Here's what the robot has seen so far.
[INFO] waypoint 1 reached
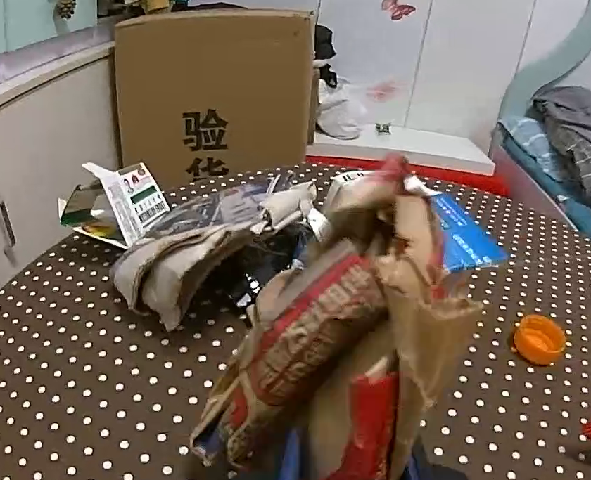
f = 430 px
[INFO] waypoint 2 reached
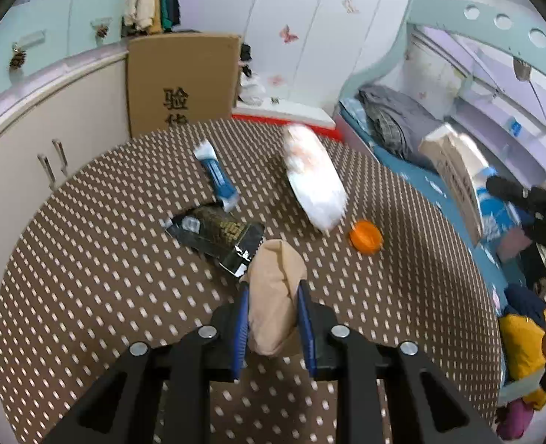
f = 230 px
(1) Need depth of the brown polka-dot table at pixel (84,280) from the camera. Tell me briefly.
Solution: Approximately 11.9 centimeters.
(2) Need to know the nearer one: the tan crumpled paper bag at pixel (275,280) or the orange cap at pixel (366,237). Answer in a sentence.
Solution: That would be the tan crumpled paper bag.
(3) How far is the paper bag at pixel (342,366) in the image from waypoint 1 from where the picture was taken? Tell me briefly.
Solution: 9.3 centimeters.
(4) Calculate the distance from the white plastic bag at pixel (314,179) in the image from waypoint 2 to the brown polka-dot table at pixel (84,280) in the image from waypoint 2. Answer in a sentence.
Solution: It's about 20.1 centimeters.
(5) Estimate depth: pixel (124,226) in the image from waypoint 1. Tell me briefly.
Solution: 25.2 centimeters or so.
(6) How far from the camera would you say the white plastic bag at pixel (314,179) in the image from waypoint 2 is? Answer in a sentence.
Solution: The depth is 18.9 centimeters.
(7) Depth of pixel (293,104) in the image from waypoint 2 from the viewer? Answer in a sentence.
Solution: That's 143.2 centimeters.
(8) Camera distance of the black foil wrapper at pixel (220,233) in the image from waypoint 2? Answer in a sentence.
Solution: The depth is 15.6 centimeters.
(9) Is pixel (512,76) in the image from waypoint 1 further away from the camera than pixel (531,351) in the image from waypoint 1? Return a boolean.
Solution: True
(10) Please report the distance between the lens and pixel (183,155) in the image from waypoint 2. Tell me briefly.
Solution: Estimated at 23.9 centimeters.
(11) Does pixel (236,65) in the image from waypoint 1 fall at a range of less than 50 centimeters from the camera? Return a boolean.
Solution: False
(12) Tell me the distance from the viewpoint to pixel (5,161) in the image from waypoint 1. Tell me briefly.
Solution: Depth: 56.5 centimeters.
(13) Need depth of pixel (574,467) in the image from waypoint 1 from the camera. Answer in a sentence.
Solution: I'd say 14.8 centimeters.
